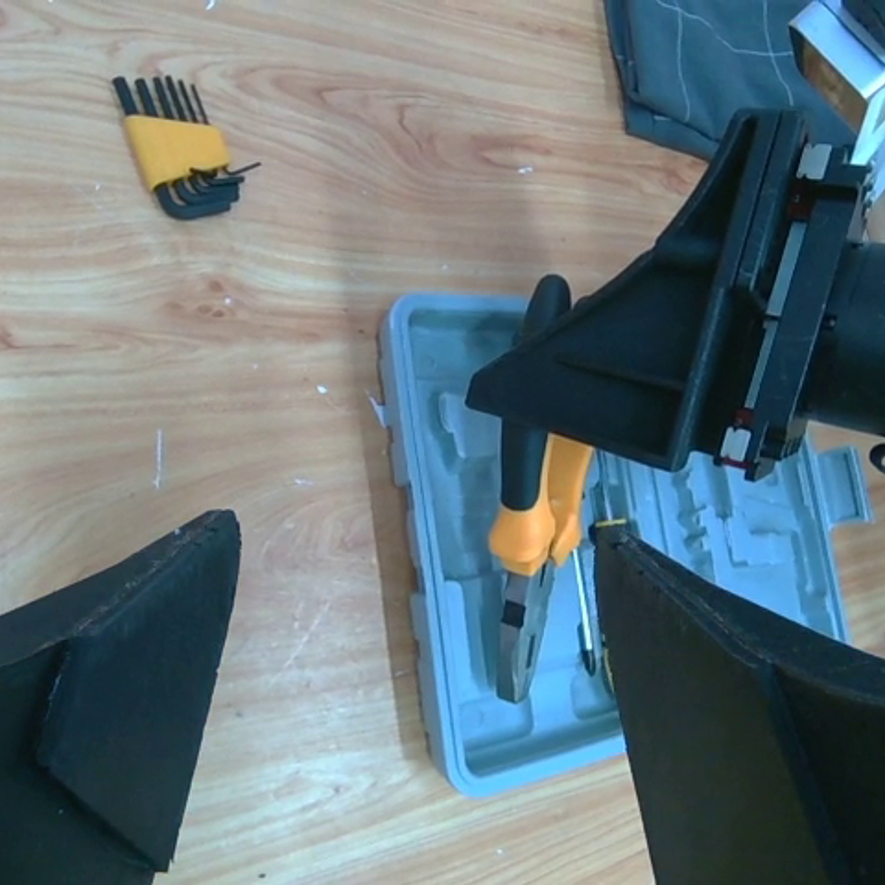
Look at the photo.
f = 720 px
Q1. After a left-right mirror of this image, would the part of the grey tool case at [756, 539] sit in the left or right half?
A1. left

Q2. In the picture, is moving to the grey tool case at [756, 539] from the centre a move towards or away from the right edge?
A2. towards

